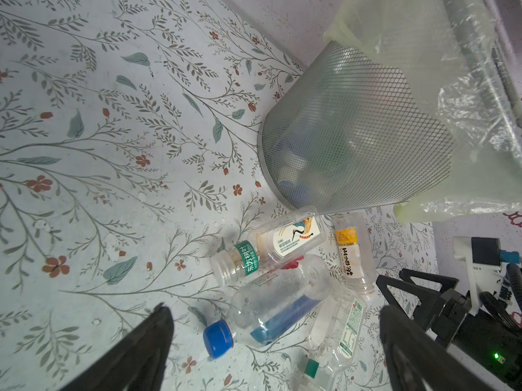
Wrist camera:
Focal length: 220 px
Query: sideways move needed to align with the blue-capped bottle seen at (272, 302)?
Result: Left by 0.6 cm
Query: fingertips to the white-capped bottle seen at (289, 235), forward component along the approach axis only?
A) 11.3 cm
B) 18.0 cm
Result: B
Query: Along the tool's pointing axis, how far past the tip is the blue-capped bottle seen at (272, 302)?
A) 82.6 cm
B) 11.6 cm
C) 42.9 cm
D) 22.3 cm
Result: B
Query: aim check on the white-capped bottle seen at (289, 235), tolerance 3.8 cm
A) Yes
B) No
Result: B
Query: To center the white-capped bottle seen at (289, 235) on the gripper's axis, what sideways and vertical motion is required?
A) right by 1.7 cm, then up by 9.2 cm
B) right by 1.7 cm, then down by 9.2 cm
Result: B
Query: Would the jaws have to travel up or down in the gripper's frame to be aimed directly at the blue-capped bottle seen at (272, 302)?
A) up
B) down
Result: B
